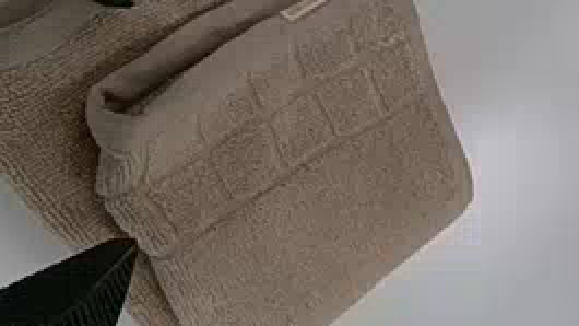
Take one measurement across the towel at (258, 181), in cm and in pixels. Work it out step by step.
Real span: about 16.3 cm
Opposite edges: (144, 249), (432, 79)
Apparent span = sqrt((432 - 144)^2 + (249 - 79)^2) = 334 px
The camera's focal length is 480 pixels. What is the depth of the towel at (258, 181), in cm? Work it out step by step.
Distance = focal length * real span / apparent span = 480 * 16.3 / 334 = 23.4 cm
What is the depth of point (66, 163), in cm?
18.8
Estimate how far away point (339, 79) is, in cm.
23.2
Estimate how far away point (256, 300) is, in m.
0.22
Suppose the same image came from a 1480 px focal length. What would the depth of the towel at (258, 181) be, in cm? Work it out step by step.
Distance = focal length * real span / apparent span = 1480 * 16.3 / 334 = 72.2 cm
